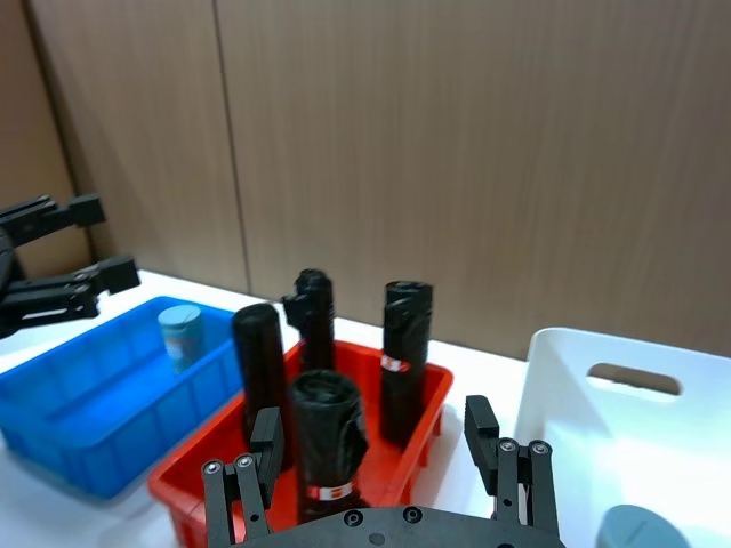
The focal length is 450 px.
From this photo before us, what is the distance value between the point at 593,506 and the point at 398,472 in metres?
0.187

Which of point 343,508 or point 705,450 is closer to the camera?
point 343,508

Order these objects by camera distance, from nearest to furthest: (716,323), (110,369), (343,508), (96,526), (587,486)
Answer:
(343,508) < (96,526) < (587,486) < (716,323) < (110,369)

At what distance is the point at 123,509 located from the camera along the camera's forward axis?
0.389 meters

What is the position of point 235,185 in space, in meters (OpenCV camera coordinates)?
(-0.198, -0.139, 0.698)

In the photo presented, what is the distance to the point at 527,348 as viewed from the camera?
0.584 metres

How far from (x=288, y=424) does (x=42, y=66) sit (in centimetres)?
78.9

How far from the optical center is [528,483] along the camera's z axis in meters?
0.127

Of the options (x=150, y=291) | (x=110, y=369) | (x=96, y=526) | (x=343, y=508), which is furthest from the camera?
(x=150, y=291)

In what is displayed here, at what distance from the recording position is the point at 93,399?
523 millimetres

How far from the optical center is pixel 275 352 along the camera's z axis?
38.0 cm

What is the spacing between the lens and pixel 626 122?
0.442 meters

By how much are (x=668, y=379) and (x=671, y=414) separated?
112mm

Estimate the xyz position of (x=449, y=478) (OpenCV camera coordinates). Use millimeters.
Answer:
(81, 191, 419)

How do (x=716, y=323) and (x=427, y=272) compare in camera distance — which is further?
(x=427, y=272)

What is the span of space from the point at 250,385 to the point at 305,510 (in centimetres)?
11.6

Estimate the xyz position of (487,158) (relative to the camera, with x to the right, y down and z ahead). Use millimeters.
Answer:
(143, -135, 517)

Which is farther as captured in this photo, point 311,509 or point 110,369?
point 110,369

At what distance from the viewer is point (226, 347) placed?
0.500 metres

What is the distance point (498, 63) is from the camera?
1.557 ft

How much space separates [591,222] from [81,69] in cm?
81.1

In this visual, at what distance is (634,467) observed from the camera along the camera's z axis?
1.374 ft

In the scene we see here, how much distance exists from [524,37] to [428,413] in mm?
385
